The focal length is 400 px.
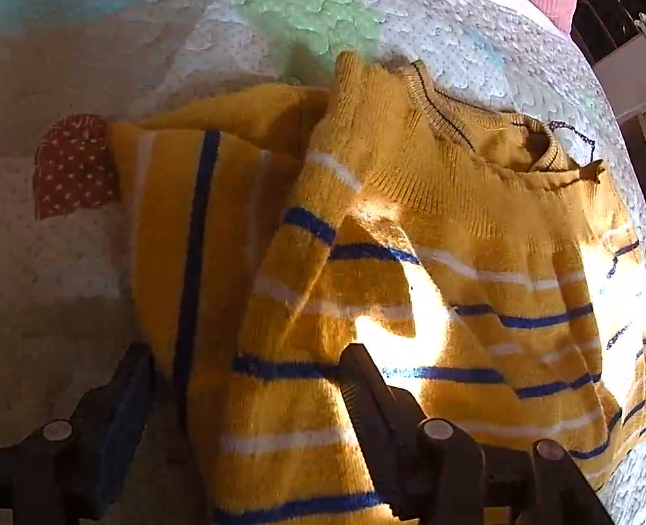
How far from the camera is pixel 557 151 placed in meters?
0.253

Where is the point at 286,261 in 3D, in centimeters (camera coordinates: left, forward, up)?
(1.0, 10.5, 0.0)

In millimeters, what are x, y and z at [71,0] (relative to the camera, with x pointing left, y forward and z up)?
(107, 124, 119)

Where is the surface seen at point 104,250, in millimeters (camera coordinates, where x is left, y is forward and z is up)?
(71, 117, 4)

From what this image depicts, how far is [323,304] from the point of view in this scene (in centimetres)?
11.7

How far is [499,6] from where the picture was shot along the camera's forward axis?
357 millimetres

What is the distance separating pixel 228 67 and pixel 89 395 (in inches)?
5.65

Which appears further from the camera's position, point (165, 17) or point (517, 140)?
point (517, 140)

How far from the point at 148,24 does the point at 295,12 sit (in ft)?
0.264

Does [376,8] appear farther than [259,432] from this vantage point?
Yes

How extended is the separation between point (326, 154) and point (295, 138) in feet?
0.099

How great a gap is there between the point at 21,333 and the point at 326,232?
10.0 centimetres

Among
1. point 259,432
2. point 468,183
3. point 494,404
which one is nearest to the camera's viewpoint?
point 259,432

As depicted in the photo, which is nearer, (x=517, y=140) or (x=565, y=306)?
(x=565, y=306)

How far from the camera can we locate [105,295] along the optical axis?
114 mm

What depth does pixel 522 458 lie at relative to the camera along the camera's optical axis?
76 mm

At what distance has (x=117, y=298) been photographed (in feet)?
0.382

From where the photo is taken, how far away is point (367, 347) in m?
0.123

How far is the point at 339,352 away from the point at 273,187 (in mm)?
56

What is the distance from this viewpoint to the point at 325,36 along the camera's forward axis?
0.625ft

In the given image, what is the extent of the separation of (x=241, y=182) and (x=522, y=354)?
0.145m

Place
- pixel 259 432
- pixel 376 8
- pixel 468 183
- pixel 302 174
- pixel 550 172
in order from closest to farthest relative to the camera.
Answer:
1. pixel 259 432
2. pixel 302 174
3. pixel 468 183
4. pixel 376 8
5. pixel 550 172

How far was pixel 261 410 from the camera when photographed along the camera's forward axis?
96 millimetres
